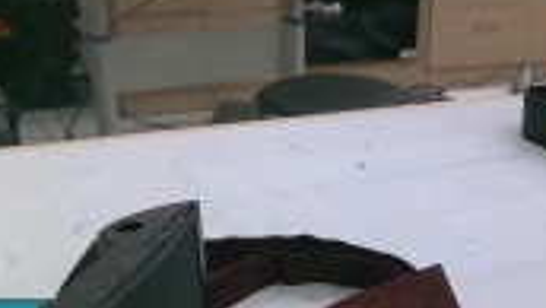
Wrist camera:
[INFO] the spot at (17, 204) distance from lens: 34 centimeters
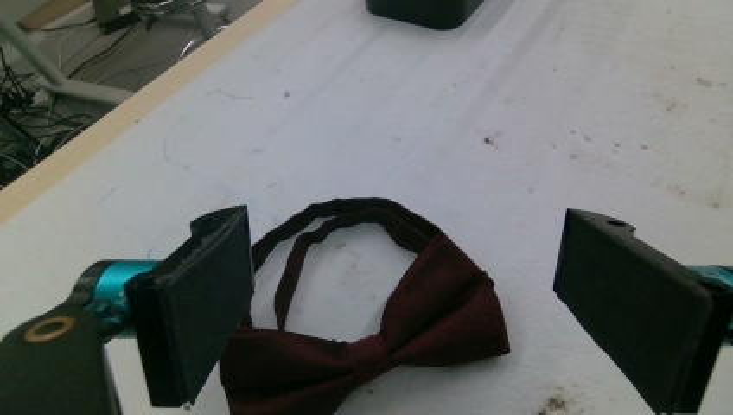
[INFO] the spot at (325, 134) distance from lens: 26 centimeters
